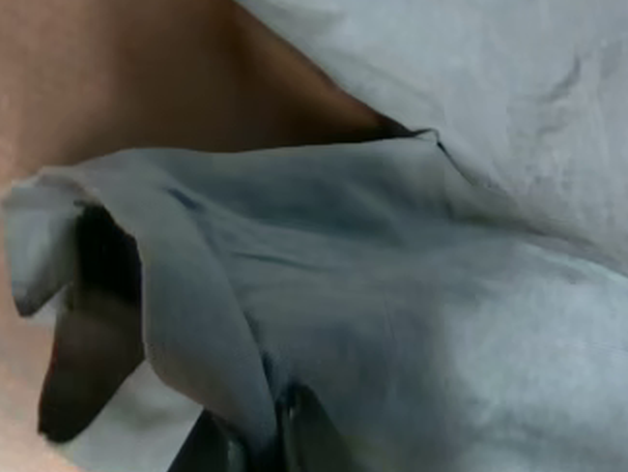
Q1. Camera-to-surface at <213, 101> range? Measure in centimetres. Digits only.
A1. 31.7

Q2. Camera-to-surface at <147, 45> range? Measure in centimetres. Digits only.
A2. 30.2

Q3. Camera-to-surface at <246, 74> range? Measure in centimetres. Digits only.
A3. 32.6

